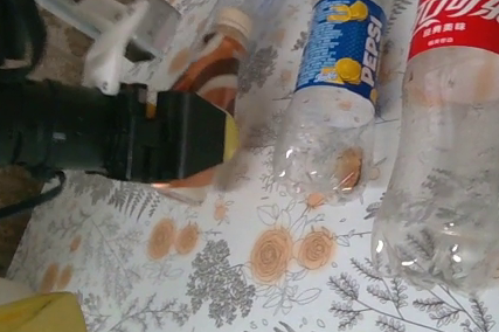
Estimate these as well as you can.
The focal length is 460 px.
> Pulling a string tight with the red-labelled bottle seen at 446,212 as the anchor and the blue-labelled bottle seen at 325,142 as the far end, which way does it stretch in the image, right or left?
left
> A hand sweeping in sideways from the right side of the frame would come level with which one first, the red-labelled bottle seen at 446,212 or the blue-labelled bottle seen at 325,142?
the red-labelled bottle
